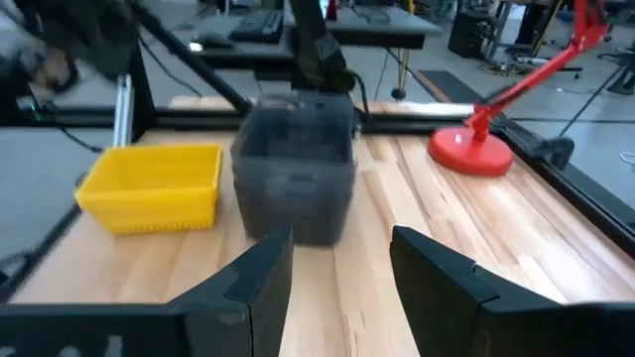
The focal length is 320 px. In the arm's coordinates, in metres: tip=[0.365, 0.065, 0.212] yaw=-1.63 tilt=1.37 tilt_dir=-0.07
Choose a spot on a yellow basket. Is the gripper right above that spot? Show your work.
Yellow basket: at (146, 192)
Where the gripper would land: below the image
Gap right in the image ≈ -0.201 m
Gap up in the image ≈ 0.223 m
Image right, in the arm's axes = (cos(yaw), sin(yaw)) = (cos(-1.63), sin(-1.63)) = (-0.059, -0.998)
Image up, in the arm's axes = (-sin(yaw), cos(yaw)) = (0.998, -0.059)
Move = gap right * image right + gap up * image up = -0.201 * (-0.059, -0.998) + 0.223 * (0.998, -0.059) = (0.234, 0.187) m
Target = tip + move = (0.365, 0.065) + (0.234, 0.187) = (0.599, 0.252) m
Length of the move = sqrt(0.234^2 + 0.187^2) = 0.300 m
Lined up (within 0.02 m)? 0.300 >= 0.02, so no
